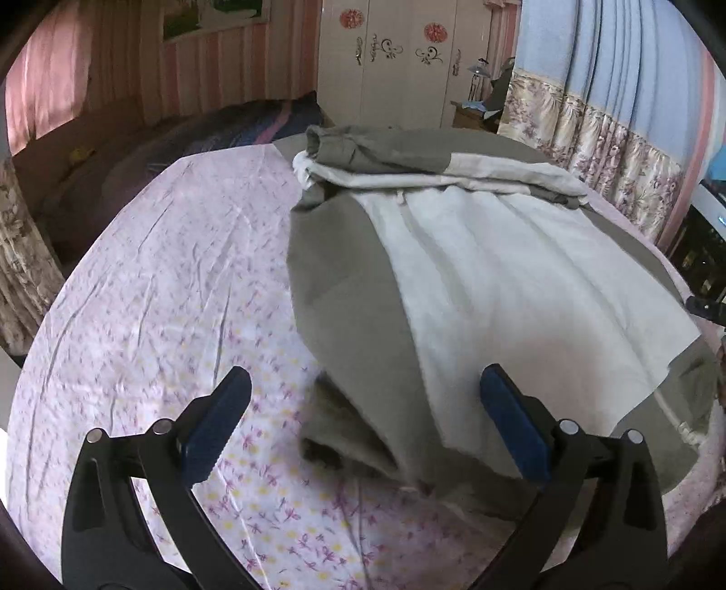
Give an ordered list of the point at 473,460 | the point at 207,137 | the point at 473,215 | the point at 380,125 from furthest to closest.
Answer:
the point at 380,125 → the point at 207,137 → the point at 473,215 → the point at 473,460

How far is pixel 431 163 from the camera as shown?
0.284 meters

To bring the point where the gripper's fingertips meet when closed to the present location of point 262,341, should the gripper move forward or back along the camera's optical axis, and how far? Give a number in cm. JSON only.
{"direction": "forward", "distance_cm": 3.5}

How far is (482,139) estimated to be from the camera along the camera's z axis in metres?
0.344

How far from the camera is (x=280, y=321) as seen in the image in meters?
0.177

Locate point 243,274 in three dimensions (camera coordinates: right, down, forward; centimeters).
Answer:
(-9.4, -1.3, 20.6)

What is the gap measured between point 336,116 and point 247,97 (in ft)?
3.829

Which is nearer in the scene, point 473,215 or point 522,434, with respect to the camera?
point 522,434

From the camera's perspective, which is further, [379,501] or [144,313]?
[144,313]

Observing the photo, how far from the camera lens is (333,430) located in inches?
4.67

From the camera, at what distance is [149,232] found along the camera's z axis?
0.799 feet

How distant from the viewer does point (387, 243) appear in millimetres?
230

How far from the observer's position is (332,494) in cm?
10.5

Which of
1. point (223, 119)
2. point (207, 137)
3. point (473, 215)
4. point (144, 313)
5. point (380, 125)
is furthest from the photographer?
point (380, 125)

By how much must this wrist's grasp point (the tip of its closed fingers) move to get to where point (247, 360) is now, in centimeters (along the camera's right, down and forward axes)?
(-6.9, 0.7, 2.3)

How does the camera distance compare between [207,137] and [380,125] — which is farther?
[380,125]

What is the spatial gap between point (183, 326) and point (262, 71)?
3.253 m

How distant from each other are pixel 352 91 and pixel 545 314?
264.0 centimetres

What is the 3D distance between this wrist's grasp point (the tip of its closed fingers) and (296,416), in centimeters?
4.6

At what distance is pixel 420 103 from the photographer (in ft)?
7.197

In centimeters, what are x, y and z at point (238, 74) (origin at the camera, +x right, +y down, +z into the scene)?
(-134.5, -234.6, 212.3)

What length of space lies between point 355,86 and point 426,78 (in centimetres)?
67.3

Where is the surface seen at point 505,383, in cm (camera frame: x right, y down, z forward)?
(5.4, 3.5, 9.3)

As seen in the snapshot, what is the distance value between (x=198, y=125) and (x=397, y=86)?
1.751 metres

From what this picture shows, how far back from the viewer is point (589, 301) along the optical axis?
0.175 m

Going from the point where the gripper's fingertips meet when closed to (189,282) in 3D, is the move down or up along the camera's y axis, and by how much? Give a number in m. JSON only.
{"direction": "up", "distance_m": 0.042}

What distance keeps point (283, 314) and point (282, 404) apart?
65 mm
